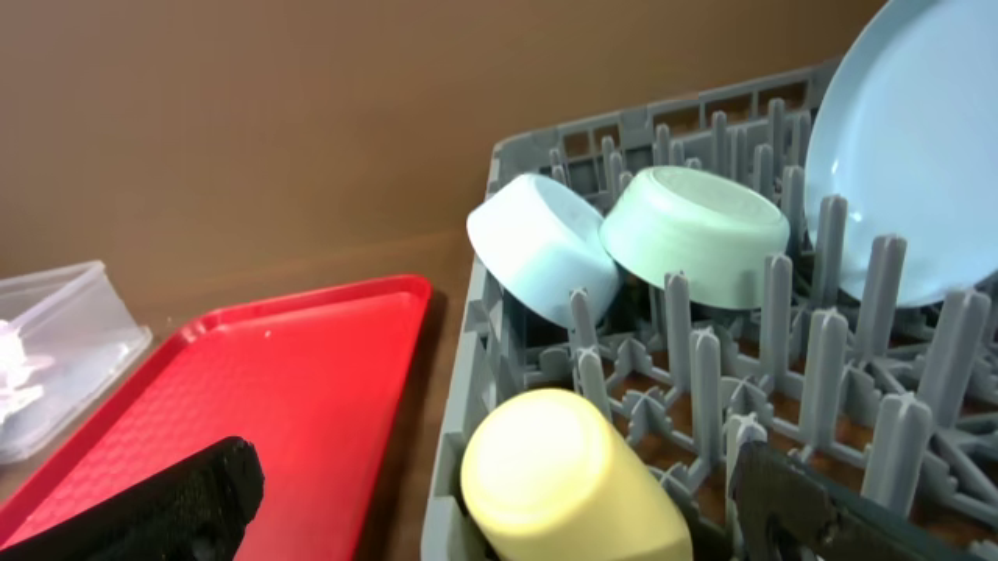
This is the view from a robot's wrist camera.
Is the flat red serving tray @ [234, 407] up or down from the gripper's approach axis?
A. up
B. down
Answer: B
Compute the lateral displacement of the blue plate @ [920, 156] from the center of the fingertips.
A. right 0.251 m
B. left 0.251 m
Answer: A
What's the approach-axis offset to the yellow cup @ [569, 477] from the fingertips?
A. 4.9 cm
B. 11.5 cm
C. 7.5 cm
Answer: A
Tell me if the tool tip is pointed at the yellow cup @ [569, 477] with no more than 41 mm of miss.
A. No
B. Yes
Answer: A
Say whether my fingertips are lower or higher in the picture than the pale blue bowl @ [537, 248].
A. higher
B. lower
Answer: B
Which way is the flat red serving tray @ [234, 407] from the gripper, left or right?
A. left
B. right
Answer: A
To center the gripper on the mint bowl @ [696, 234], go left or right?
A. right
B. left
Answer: A
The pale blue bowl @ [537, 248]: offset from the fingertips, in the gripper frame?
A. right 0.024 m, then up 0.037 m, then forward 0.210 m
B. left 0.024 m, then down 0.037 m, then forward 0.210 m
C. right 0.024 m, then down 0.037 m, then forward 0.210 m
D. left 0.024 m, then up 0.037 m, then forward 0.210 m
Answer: C
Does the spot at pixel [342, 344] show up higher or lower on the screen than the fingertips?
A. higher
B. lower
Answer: A
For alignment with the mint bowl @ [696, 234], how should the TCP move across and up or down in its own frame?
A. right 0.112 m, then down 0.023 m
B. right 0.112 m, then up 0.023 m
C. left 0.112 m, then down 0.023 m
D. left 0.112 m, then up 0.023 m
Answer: A
